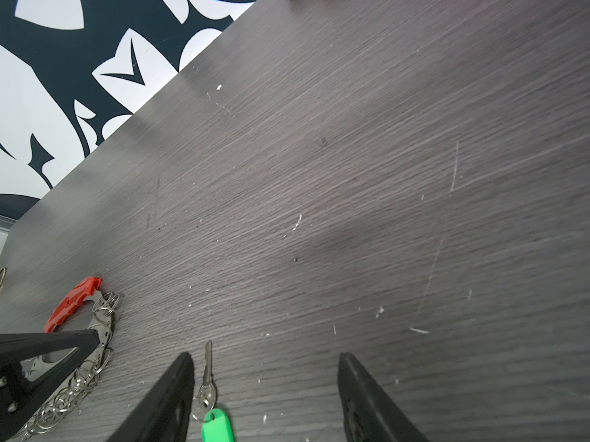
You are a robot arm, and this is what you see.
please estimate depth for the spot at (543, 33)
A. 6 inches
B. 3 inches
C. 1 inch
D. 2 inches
A
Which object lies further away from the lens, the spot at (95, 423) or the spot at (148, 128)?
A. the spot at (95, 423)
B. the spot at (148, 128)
B
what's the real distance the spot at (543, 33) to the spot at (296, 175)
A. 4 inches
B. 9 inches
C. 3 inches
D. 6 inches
D
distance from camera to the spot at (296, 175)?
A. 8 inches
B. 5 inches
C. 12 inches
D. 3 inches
A
